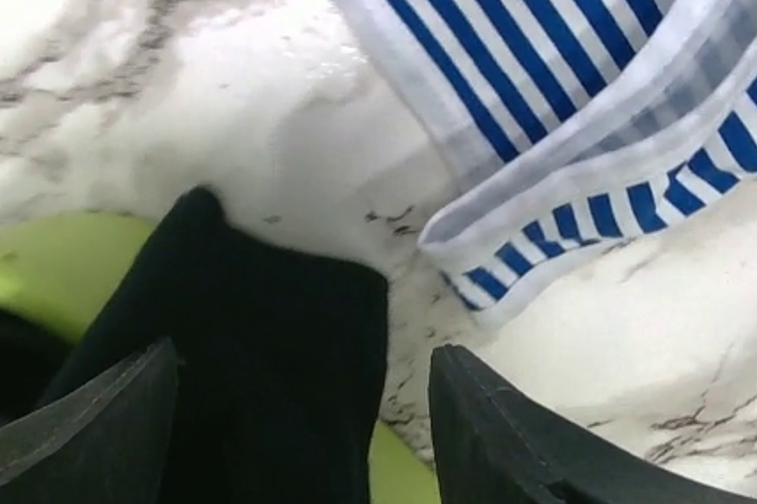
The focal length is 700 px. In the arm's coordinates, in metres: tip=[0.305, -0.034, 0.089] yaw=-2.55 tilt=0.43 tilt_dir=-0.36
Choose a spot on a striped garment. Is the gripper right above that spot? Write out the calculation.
Striped garment: pixel (621, 25)
Where the gripper would land: (381, 209)
Error right in the image ≈ 0.059 m
Error up in the image ≈ 0.058 m
Image right, in the arm's axes = (cos(yaw), sin(yaw)) = (cos(-2.55), sin(-2.55)) = (-0.830, -0.558)
Image up, in the arm's axes = (-sin(yaw), cos(yaw)) = (0.558, -0.830)
Move = error right · image right + error up · image up = 0.059 · (-0.830, -0.558) + 0.058 · (0.558, -0.830) = (-0.017, -0.081) m
New position = tip + move = (0.305, -0.034) + (-0.017, -0.081) = (0.288, -0.115) m
Length of the move = √((-0.017)² + (-0.081)²) = 0.083 m
Lined up (within 0.02 m)? 0.083 ≥ 0.02, so no
